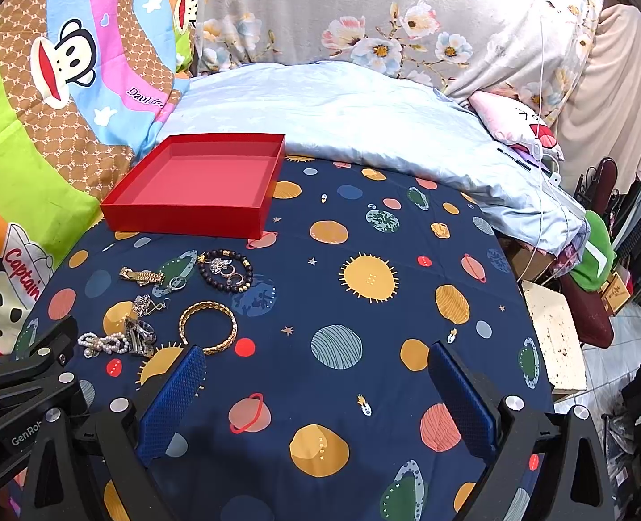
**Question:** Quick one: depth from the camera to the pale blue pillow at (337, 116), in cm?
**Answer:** 61.1

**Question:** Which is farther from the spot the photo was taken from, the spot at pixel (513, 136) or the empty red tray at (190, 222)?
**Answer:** spot at pixel (513, 136)

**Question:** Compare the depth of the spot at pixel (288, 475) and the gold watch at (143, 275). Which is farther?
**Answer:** gold watch at (143, 275)

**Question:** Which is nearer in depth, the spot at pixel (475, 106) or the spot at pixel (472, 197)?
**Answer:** spot at pixel (472, 197)

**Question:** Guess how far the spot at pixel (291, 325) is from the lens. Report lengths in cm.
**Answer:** 26.6

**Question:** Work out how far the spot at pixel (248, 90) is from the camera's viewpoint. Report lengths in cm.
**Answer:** 72.5

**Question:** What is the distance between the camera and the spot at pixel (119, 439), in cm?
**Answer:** 4.6

